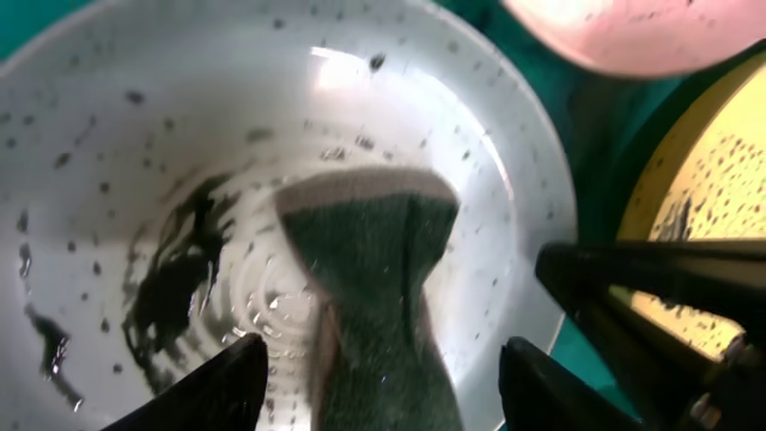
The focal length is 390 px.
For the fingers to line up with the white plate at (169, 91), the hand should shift 5.6cm left.
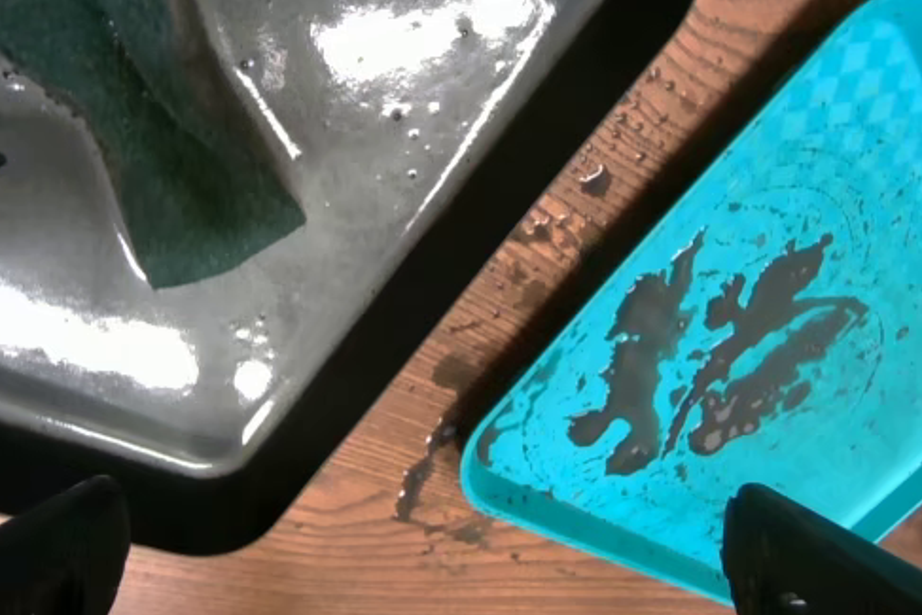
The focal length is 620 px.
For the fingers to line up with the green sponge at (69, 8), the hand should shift 8.3cm left.
